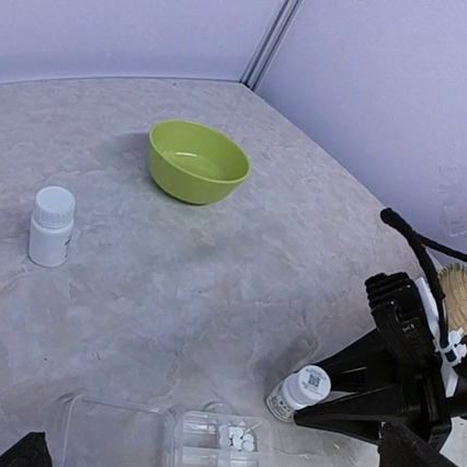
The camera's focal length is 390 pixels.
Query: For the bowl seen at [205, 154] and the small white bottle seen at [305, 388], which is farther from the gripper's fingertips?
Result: bowl
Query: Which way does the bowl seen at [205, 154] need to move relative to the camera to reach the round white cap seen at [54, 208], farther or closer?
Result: closer
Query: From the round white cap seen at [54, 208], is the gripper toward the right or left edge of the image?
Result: right
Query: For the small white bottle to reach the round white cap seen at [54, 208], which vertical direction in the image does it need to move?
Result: up
